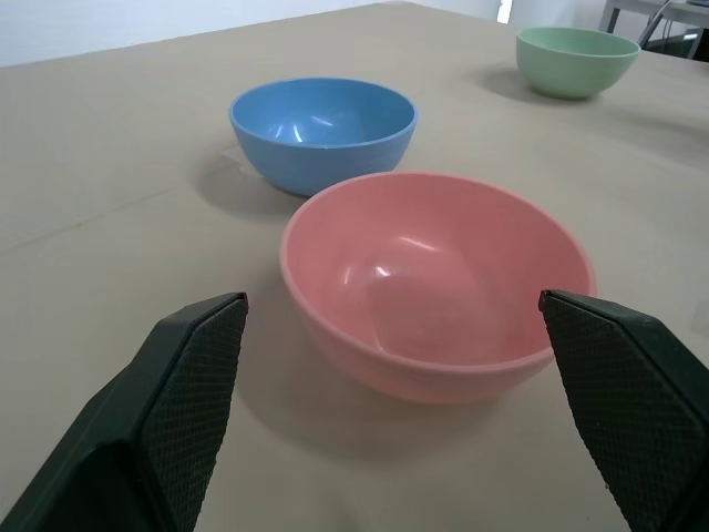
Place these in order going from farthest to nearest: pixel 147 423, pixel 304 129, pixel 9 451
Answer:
pixel 304 129, pixel 9 451, pixel 147 423

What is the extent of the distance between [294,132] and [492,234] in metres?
0.198

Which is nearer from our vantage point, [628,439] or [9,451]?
[628,439]

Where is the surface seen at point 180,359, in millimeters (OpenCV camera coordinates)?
(-27, 14, 67)

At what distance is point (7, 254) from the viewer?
26.6 cm

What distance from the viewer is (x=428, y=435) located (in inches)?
6.97

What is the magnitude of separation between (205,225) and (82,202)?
101 millimetres

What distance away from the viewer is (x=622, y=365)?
7.3 centimetres

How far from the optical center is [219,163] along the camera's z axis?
1.163 feet

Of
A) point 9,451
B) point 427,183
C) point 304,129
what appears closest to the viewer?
point 9,451

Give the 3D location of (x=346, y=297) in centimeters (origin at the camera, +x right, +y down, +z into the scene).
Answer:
(-0.4, 1.6, 23.1)

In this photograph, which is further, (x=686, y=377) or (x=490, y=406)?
(x=490, y=406)

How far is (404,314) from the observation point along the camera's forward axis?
0.227m

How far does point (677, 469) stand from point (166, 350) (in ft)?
0.254

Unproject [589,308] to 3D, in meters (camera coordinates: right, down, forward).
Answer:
(0.045, 0.008, 0.084)

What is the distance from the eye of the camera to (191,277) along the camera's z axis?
9.84 inches

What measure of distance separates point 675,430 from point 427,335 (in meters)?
0.157

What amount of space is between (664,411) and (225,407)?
0.245ft

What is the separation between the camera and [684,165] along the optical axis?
0.370 metres

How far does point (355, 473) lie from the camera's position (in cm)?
16.6

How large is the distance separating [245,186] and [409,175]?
0.140 metres

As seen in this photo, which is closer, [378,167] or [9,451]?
[9,451]

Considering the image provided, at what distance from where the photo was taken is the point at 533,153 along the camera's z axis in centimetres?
37.5
